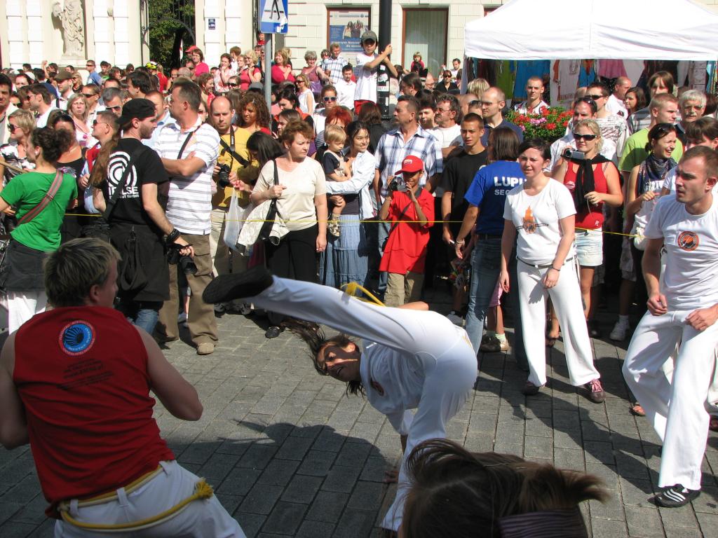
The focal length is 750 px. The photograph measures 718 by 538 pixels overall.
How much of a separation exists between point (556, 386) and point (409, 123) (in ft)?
10.8

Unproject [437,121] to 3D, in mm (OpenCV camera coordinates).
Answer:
(889, -1664, 8477)

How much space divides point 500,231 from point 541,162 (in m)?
0.87

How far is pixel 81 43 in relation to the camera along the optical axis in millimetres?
26281

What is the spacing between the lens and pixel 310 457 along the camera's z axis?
15.4 ft

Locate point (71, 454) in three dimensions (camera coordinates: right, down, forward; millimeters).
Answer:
(-976, 631, 2557)

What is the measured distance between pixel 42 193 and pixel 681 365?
15.4 ft

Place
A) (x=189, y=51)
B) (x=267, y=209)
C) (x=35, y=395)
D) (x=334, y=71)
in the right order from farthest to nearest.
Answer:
1. (x=189, y=51)
2. (x=334, y=71)
3. (x=267, y=209)
4. (x=35, y=395)

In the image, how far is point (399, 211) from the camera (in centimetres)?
741

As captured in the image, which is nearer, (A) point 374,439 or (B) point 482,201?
(A) point 374,439

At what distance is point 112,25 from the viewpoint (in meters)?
25.6

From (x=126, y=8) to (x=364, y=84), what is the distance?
53.5ft

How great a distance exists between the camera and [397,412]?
3.74m

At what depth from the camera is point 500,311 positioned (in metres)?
6.71

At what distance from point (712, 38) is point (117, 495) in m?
8.76

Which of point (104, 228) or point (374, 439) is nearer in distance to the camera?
point (374, 439)

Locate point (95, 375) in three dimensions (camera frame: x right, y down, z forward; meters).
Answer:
(-0.90, 0.37, 2.57)

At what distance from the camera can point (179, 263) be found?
6.20 metres

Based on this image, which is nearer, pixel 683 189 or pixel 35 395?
pixel 35 395

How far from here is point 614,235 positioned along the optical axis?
25.0ft

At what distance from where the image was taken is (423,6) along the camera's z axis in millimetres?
25047

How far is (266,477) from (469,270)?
304cm

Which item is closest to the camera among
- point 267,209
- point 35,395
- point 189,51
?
point 35,395
